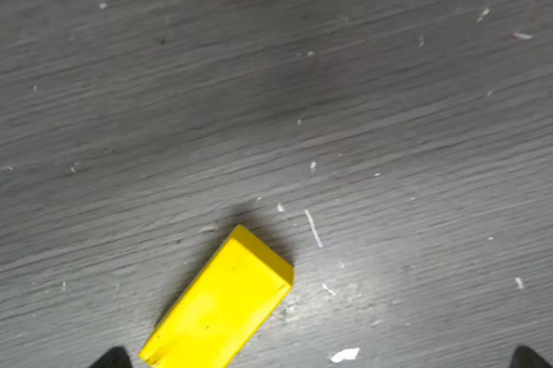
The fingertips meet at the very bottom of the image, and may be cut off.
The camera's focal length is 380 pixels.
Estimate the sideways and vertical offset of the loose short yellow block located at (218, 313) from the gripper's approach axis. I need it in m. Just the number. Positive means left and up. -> (+0.044, -0.031)
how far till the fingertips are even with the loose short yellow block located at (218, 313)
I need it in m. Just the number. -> 0.042
